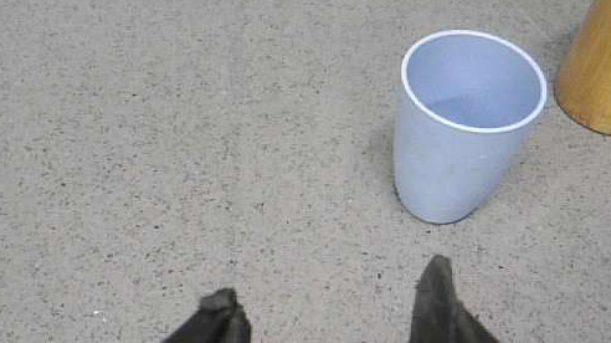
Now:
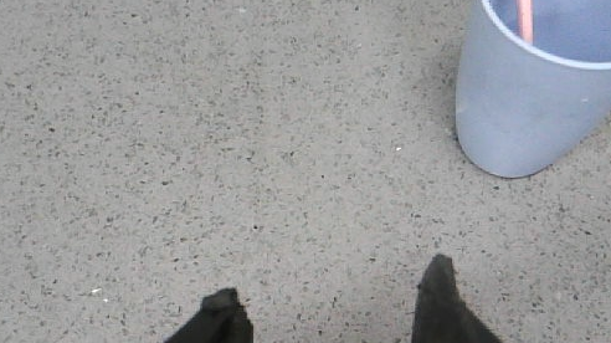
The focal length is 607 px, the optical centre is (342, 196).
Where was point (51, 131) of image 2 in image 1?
[62, 185]
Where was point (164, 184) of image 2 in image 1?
[156, 228]
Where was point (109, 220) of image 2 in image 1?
[109, 256]
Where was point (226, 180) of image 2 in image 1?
[208, 225]
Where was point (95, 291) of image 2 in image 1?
[95, 312]
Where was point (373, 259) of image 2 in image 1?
[327, 287]
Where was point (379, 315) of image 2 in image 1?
[332, 331]
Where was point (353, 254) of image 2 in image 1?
[311, 283]
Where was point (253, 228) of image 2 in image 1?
[229, 262]
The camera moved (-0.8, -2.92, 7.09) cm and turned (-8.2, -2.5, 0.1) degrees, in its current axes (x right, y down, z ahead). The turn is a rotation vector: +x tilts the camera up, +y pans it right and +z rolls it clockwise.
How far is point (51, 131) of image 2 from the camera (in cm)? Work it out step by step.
Match in image 1: (62, 185)
Lens distortion: small
With the camera's turn undone = (62, 185) rotated by (8.2, 2.5, -0.1) degrees = (90, 99)
Parallax in x = 90 - 51 = 39 px
Pixels from centre = 90 - 342 = -252 px
Depth = (focal length * move right - pixels from centre * move ahead) / parallax = (607 * (-0.8) - (-252) * 7.09) / 39 = (-485.6 - (-1786.68)) / 39 = 1301.08 / 39 = 33.4 cm
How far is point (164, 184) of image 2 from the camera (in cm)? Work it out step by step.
Match in image 1: (156, 228)
Lens distortion: small
With the camera's turn undone = (156, 228) rotated by (8.2, 2.5, -0.1) degrees = (184, 141)
Parallax in y = 141 - 184 = -43 px
Pixels from centre = 141 - 196 = -55 px
Depth = (focal length * move down - pixels from centre * move ahead) / parallax = (607 * (-2.92) - (-55) * 7.09) / (-43) = (-1772.44 - (-389.95)) / (-43) = -1382.49 / (-43) = 32.2 cm
